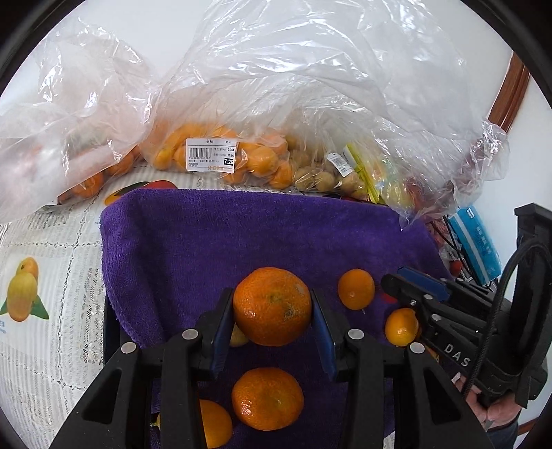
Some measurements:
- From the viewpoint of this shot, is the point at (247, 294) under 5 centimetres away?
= No.
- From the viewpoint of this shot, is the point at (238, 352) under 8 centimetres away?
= No.
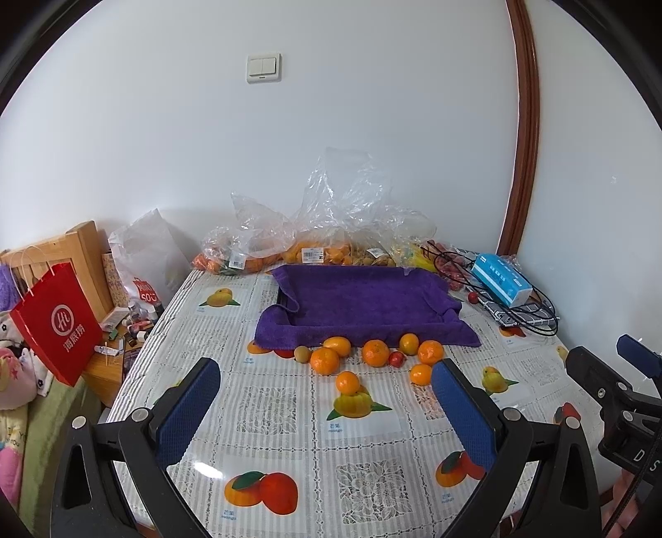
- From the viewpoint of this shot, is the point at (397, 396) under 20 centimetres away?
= No.
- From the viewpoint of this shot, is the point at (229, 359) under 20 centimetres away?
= No.
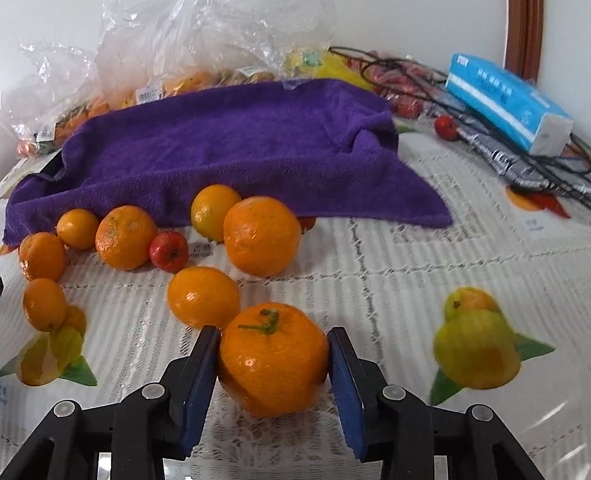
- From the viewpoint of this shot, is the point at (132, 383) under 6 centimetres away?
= No.
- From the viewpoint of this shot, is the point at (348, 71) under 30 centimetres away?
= No.
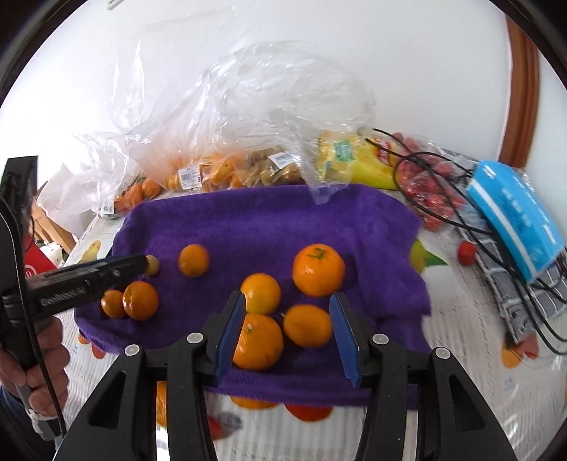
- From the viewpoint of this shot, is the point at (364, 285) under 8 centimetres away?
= No.
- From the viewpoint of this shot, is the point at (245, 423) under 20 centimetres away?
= Yes.
